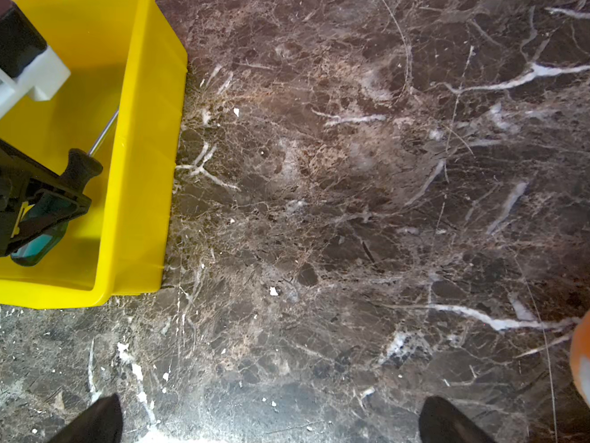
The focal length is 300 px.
Q1. Estimate how far from the lens the screwdriver located at (81, 165) is. I need it in mm. Answer in JSON.
A1. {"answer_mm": 238}

Q2. Judging from the image, how far is the spot at pixel (388, 411) from the bin located at (140, 150) (mm)? Answer in JSON.
A2. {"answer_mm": 250}

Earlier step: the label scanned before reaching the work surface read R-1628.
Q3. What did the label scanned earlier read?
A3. R-1628

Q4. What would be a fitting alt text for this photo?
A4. A yellow bin holding a few tools sits on a brown marble-patterned surface with white veins.

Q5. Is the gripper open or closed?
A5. The gripper is open, with its two dark fingertips spread apart.

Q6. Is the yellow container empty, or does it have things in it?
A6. It has things in it

